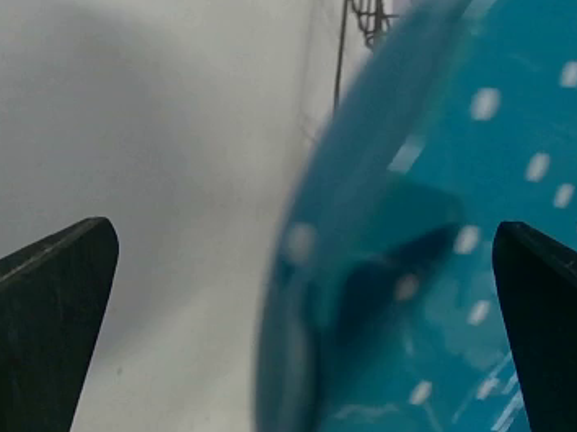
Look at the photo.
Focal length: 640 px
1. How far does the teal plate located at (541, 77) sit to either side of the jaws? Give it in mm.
I need to move sideways to line up with the teal plate located at (541, 77), and the move is 59 mm to the right.
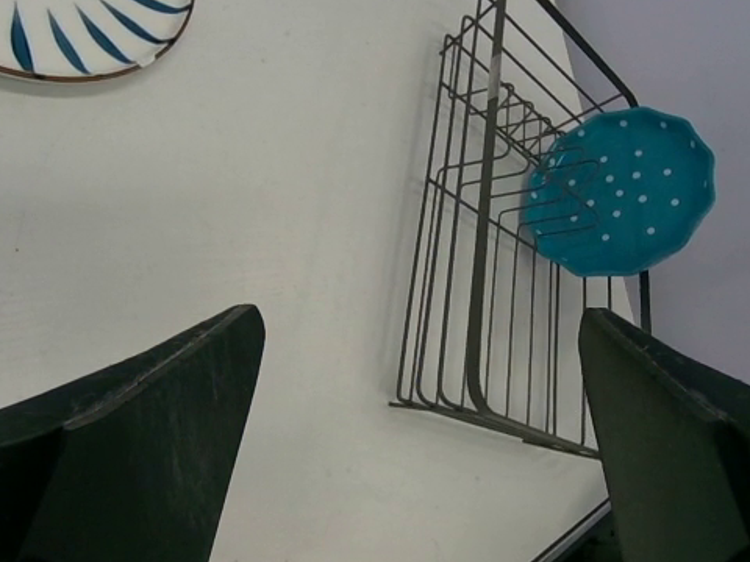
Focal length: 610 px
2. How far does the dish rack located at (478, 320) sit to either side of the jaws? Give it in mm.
I need to move sideways to line up with the dish rack located at (478, 320), and the move is 29 mm to the right.
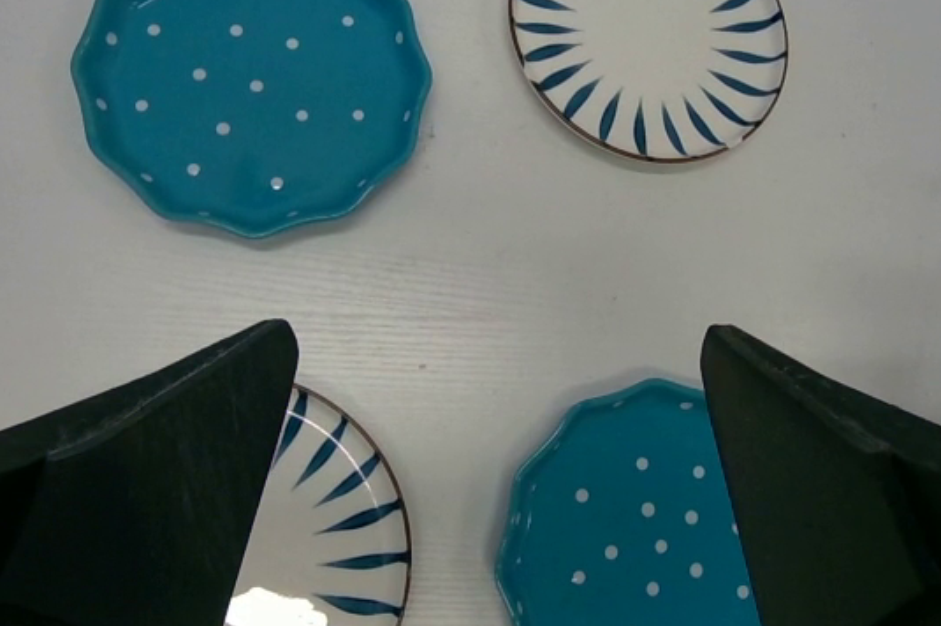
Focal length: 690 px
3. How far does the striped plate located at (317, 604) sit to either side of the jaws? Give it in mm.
I need to move sideways to line up with the striped plate located at (317, 604), and the move is 103 mm to the left.
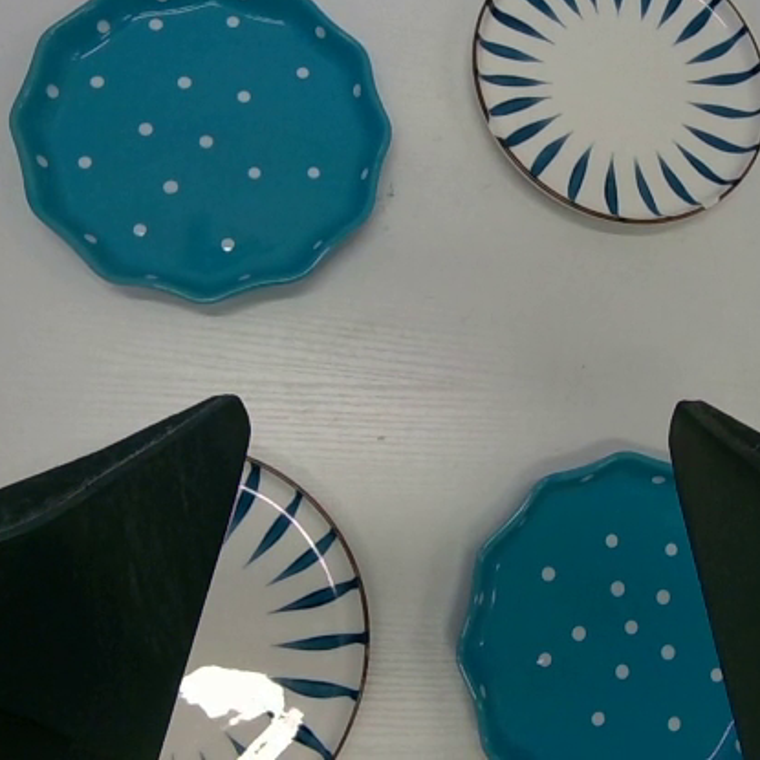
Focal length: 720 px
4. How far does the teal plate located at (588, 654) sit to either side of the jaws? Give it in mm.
I need to move sideways to line up with the teal plate located at (588, 654), and the move is 62 mm to the right.
